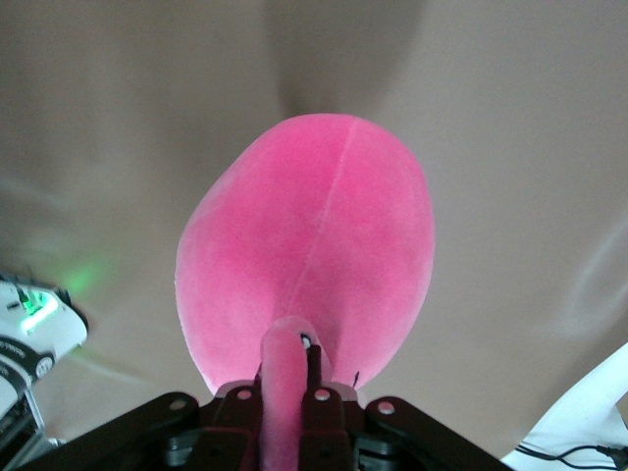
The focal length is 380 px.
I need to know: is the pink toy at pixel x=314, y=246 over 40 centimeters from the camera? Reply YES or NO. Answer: NO
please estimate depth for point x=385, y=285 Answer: I'd say 18.0 centimeters.
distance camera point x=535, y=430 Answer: It's about 74.7 centimeters away.
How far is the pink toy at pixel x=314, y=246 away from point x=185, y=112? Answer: My estimate is 41.7 centimeters.
